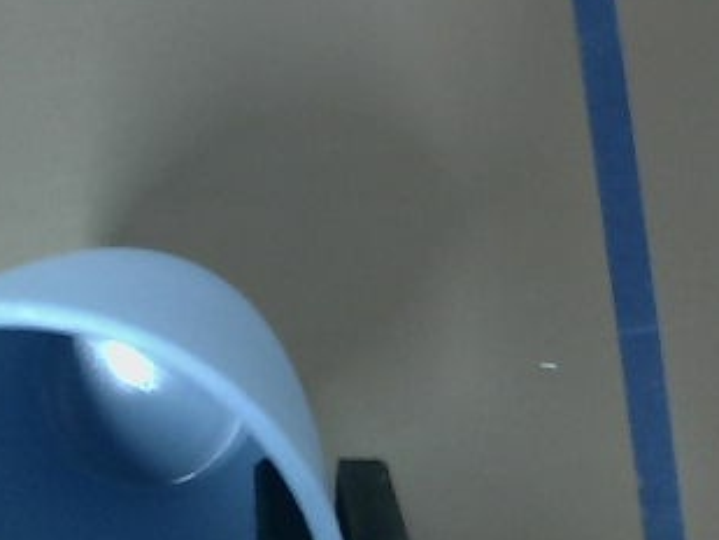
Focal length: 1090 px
How far does the camera sit from the spot at (634, 464)?

26.9 cm

what depth is the spot at (226, 8) at

25.7 cm

Is the spot at (664, 105) nearer than 20 cm to the camera or not?

nope

Compute the norm of the vector from the spot at (664, 105) to the spot at (634, 464).

8.5 cm

What is the depth value of the spot at (126, 101)?

25.8 cm

For the log: distance between the spot at (226, 8) and the spot at (578, 217)?

9.7 cm

